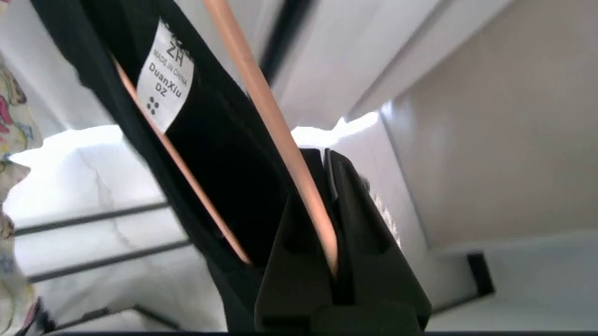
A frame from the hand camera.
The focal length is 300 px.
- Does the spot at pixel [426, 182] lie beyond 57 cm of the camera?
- Yes.
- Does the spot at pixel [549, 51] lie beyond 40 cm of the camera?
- Yes.
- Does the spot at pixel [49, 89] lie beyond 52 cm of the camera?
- Yes.
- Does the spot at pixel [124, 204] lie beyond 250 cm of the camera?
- No.
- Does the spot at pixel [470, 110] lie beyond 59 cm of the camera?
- Yes.
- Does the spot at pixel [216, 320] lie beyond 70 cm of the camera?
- Yes.
